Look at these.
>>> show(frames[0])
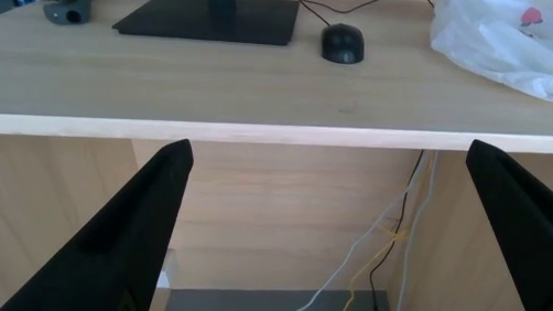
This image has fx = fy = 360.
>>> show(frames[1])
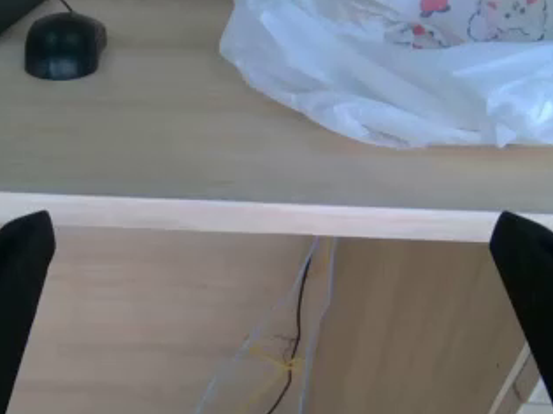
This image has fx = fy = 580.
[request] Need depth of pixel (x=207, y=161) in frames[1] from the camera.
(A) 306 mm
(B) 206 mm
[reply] A
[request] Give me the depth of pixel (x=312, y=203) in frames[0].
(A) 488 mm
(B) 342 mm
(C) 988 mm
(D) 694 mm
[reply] C
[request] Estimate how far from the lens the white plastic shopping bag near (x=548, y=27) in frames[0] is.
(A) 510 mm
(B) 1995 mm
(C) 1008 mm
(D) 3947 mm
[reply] A
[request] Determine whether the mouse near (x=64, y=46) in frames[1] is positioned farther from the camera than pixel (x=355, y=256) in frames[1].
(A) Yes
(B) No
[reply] B
